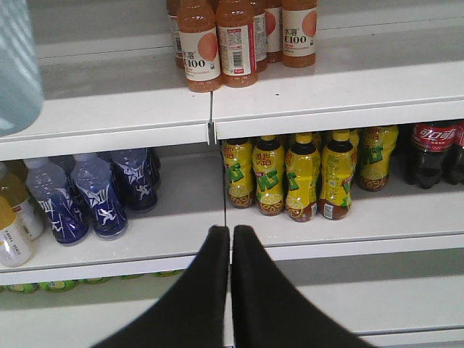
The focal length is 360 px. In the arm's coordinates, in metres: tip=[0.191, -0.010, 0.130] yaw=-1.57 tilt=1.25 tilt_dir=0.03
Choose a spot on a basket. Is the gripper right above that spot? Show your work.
Basket: pixel (18, 72)
Spot straight below the gripper: below the picture
Error right in the picture ≈ -0.115 m
Error up in the picture ≈ 0.108 m
Picture right, in the arm's axes = (cos(yaw), sin(yaw)) = (cos(-1.57), sin(-1.57)) = (0.001, -1.000)
Picture up, in the arm's axes = (-sin(yaw), cos(yaw)) = (1.000, 0.001)
Move = error right × picture right + error up × picture up = -0.115 × (0.001, -1.000) + 0.108 × (1.000, 0.001) = (0.108, 0.115) m
Target = tip + move = (0.191, -0.010) + (0.108, 0.115) = (0.299, 0.105) m
Distance to move = √(0.108² + 0.115²) = 0.158 m
Lined up (within 0.02 m)? 0.158 ≥ 0.02, so no
